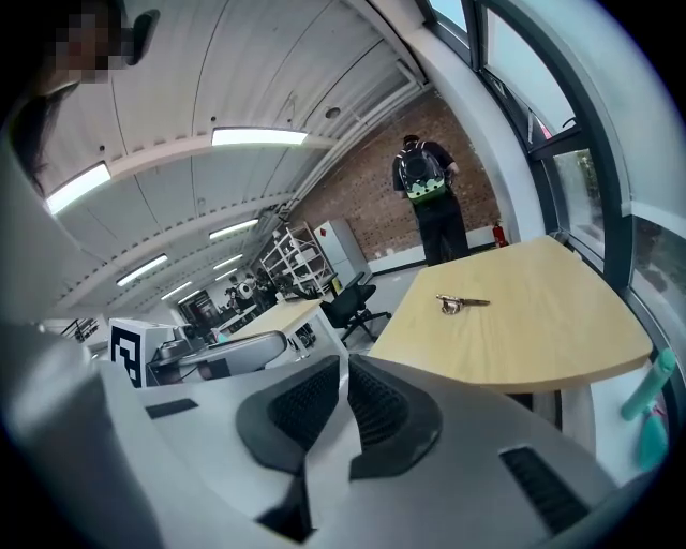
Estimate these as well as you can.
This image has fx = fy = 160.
Operator: Which is at less depth: the backpack at x=421, y=172 or the surface at x=339, y=276? Return JSON.
Robot: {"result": "backpack at x=421, y=172"}
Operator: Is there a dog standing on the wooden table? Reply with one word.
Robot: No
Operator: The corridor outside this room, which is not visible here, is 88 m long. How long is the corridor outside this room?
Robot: 88 m long
Operator: What's the range from the camera to the surface at x=239, y=214 in m? Return JSON.
Robot: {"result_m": 3.48}
Operator: How far away from the viewer does the surface at x=472, y=280 sit in m? Return JSON.
Robot: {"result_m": 0.47}
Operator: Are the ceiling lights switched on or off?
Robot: The ceiling lights are switched on.
Operator: Which is the far one, the surface at x=347, y=300 or the surface at x=487, y=242? Return JSON.
Robot: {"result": "surface at x=487, y=242"}
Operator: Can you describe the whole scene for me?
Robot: This is a wide, fisheye view of a workshop or office-like room with a white ceiling, a brick wall and large windows on the right. A light wooden table with a small metallic item on it stands in front of the gripper, and someone in dark clothes wearing a backpack is beyond it. Shelves, a black office chair and other desks are further back.
